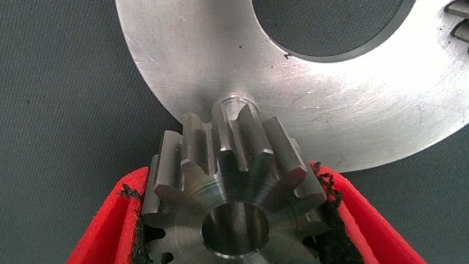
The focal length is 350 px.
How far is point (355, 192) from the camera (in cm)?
7.7
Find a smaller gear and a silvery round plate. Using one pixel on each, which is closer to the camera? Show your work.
Smaller gear: pixel (234, 218), depth ~ 8.2 cm
Silvery round plate: pixel (202, 34), depth ~ 11.3 cm
Comparison: 8.2 < 11.3
Answer: smaller gear
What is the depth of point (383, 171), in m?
0.134
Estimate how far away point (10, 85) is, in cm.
13.1
